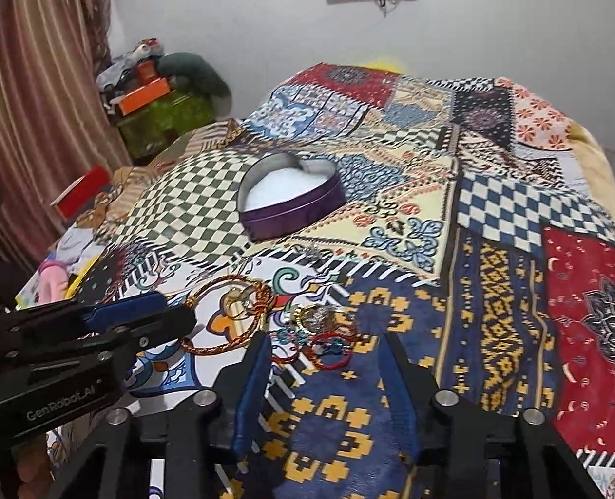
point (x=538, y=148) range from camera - 427 mm.
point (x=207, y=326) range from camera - 166 mm.
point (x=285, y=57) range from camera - 1323 mm.
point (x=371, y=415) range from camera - 103 mm.
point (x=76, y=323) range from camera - 140 mm.
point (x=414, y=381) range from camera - 80 mm.
